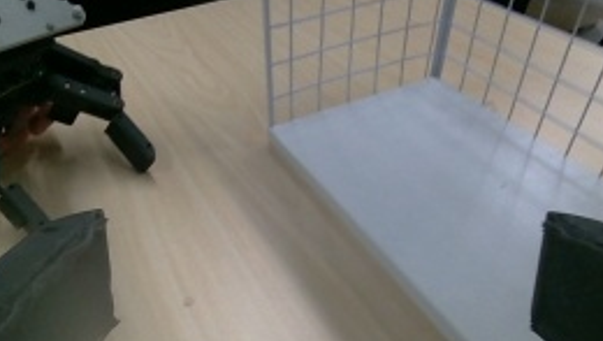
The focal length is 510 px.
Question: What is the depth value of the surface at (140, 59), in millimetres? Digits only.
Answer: 502

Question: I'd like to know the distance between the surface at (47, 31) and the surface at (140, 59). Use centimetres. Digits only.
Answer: 23.3

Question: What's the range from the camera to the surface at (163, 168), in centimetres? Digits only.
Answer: 36.5

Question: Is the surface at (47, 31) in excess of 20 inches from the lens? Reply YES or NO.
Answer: NO.

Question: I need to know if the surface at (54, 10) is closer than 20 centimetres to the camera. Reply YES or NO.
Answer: NO.

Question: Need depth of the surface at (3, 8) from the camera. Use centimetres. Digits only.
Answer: 25.8

